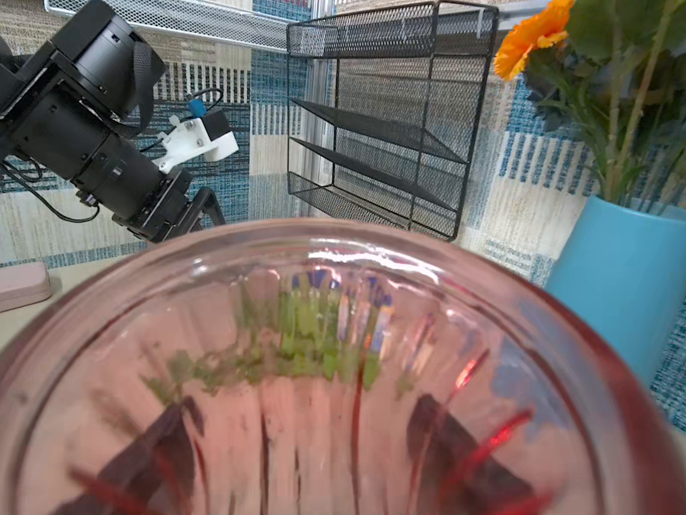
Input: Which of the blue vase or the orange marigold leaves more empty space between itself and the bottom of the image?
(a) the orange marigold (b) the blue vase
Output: a
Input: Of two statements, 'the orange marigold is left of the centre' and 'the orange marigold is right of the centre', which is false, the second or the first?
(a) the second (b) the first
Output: b
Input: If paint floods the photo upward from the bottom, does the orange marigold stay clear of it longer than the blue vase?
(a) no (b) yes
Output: b
